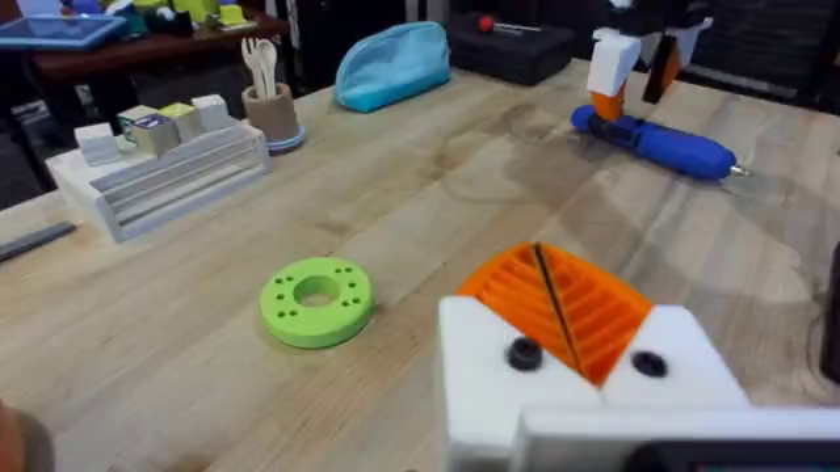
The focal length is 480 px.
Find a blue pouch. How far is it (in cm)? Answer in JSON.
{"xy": [395, 64], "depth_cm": 72.4}
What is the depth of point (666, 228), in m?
0.492
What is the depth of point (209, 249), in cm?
45.4
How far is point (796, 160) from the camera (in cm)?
61.6
